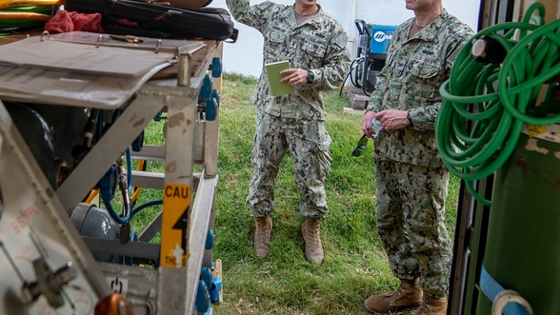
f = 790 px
proximity winner the camouflage trousers at pixel <414, 222> vs the black case at pixel <151, 16>:
the black case
max dimension of the black case at pixel <151, 16>:
1.3 ft
